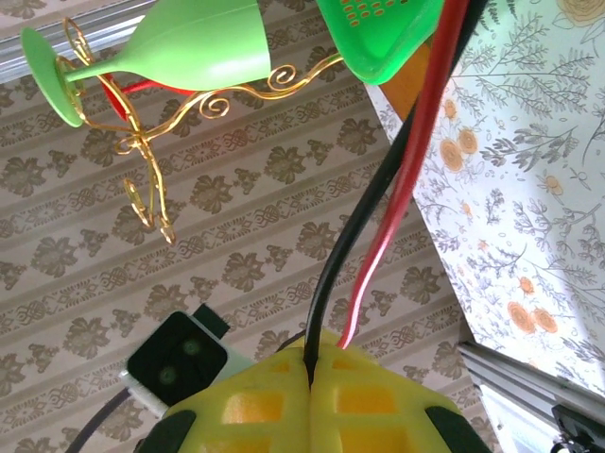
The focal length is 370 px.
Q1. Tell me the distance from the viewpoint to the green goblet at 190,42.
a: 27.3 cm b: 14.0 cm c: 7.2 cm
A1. a

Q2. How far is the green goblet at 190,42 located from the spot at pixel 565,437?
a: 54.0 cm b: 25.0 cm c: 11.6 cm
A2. a

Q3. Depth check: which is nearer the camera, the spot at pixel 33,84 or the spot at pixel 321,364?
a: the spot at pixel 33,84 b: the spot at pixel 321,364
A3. b

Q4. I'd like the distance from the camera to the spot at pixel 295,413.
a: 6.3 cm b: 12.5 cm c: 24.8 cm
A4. a

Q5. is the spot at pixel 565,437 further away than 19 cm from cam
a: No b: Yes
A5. b

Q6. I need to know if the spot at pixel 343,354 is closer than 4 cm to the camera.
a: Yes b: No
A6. b

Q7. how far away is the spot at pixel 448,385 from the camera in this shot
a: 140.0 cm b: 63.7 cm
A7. b

